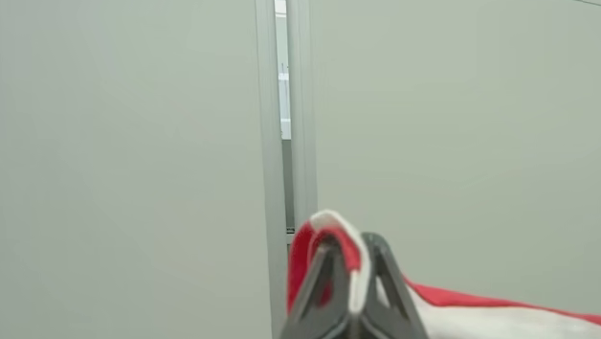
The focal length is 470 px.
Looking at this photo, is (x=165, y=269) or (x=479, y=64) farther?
(x=479, y=64)

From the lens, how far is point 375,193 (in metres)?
0.79

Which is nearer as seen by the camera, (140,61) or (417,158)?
(140,61)

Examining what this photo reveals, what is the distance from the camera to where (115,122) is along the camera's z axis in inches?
26.79

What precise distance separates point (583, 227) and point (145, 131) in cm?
85.7

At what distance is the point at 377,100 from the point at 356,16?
146 mm

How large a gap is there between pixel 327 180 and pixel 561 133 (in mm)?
529

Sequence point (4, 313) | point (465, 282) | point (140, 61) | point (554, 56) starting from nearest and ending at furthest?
point (4, 313), point (140, 61), point (465, 282), point (554, 56)

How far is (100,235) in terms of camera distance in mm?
650

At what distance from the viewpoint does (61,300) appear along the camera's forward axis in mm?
622

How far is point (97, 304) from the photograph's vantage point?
634 mm

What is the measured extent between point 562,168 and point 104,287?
34.21 inches

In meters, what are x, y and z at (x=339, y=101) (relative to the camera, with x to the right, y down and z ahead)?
(0.067, -0.113, 0.794)

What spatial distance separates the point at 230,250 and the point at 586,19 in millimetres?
907

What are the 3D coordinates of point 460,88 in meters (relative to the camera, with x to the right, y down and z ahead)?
(0.301, -0.151, 0.873)

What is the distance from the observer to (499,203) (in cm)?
86.2

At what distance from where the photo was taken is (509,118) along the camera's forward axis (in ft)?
2.95

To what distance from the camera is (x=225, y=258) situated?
697mm

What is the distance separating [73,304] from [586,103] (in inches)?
40.47

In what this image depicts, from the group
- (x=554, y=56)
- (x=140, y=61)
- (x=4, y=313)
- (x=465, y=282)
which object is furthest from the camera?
(x=554, y=56)

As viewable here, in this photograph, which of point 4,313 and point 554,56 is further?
point 554,56

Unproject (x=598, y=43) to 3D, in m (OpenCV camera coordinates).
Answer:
(0.656, -0.279, 1.002)

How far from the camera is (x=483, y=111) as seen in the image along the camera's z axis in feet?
2.89
